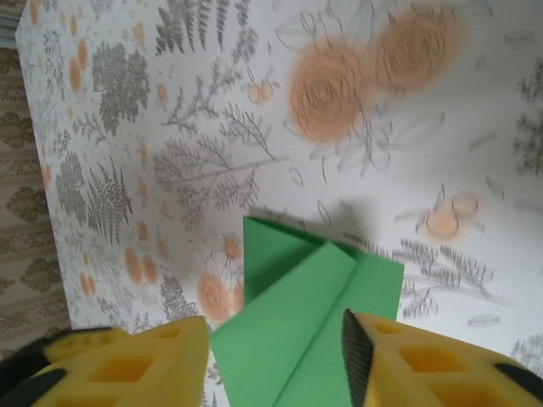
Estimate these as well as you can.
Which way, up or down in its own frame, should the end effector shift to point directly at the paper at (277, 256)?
In the tool frame, pointing straight at the paper at (277, 256) requires the gripper to move down.
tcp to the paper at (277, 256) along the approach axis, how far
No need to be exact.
In the pointing direction, the distance still to close between the jaws and the paper at (277, 256) is 9cm.
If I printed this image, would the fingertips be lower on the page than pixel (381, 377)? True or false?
False.
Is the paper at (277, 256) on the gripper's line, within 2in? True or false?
True.
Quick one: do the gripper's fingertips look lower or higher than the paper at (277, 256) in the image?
The gripper's fingertips are lower in the image.
